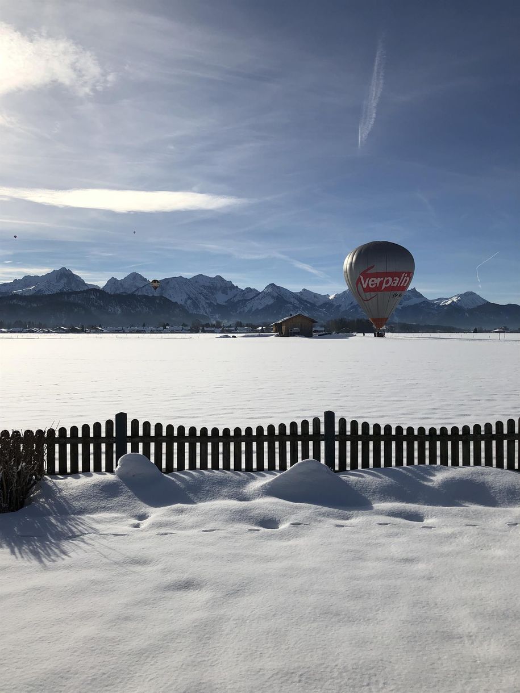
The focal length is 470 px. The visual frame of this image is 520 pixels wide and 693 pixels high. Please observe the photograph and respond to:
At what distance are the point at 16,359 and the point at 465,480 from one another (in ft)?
109

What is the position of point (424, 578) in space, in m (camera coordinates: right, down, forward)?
(1.42, 2.01, 4.11)

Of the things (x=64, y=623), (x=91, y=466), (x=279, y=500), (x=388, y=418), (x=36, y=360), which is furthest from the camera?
(x=36, y=360)

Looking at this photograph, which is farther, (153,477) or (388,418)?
(388,418)

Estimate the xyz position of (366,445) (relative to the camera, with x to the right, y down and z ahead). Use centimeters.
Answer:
(166, 155, 742)

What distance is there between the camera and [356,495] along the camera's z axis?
6.24m

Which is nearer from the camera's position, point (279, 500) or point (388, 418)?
point (279, 500)

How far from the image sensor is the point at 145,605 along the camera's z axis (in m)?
3.67

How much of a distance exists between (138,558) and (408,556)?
8.43ft

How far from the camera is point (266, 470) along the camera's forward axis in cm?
741

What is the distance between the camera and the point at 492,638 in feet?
10.8

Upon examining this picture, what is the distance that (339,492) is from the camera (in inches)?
246

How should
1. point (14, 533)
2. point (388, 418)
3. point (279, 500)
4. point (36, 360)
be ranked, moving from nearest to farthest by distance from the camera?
point (14, 533)
point (279, 500)
point (388, 418)
point (36, 360)

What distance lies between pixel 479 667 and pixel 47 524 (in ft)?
14.6

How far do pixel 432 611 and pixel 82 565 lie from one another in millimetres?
3035

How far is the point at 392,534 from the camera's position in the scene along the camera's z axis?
16.6ft

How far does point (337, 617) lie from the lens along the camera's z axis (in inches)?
137

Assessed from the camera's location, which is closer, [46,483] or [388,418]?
[46,483]

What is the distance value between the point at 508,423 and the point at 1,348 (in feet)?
178

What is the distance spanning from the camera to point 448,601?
147 inches

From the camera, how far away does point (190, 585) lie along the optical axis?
3.96 metres

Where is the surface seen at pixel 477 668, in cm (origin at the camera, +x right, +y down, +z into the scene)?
(138, 204, 300)

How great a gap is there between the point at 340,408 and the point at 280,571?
9045 mm
